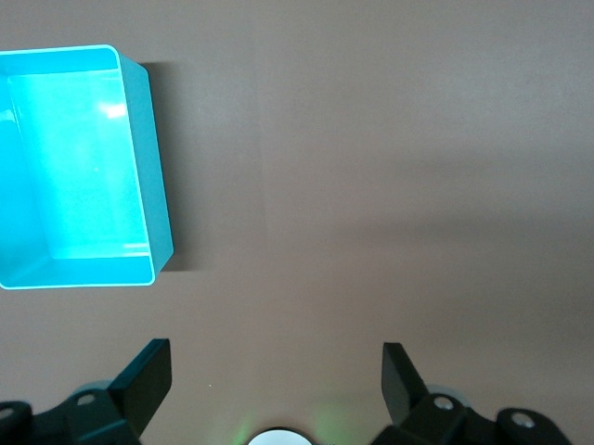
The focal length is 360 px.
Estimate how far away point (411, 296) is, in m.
0.618
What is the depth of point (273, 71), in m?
0.528
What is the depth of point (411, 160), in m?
0.556
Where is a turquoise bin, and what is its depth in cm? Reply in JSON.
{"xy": [85, 220], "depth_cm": 60.5}
